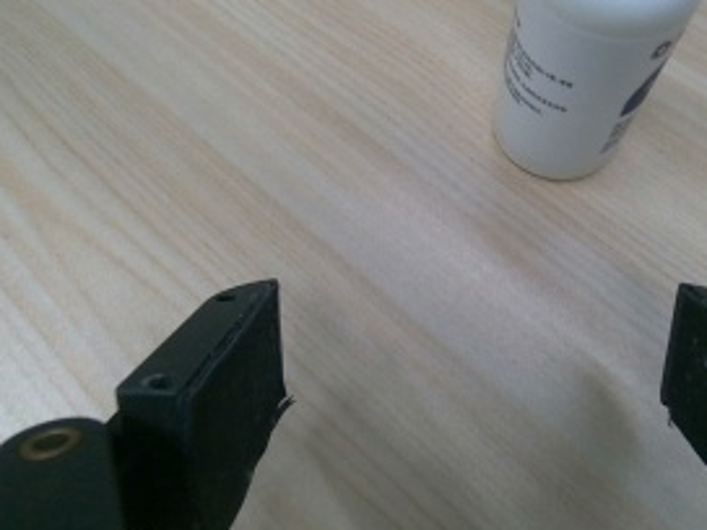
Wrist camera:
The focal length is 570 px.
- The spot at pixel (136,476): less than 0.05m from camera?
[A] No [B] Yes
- A
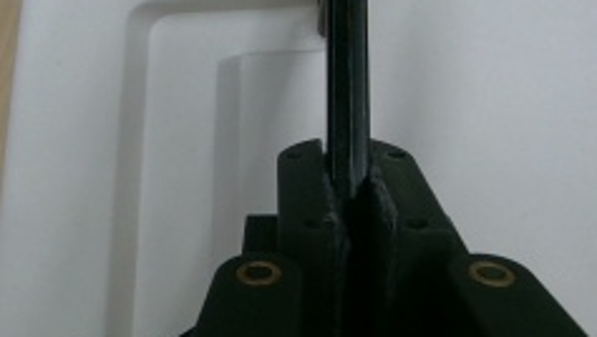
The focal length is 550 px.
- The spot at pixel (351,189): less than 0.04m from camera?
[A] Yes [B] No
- B
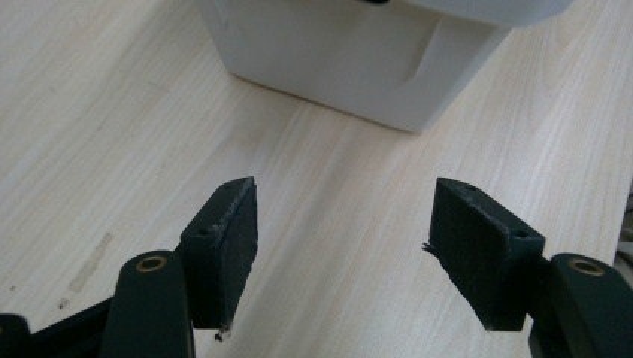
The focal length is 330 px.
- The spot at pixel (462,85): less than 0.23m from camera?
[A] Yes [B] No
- A
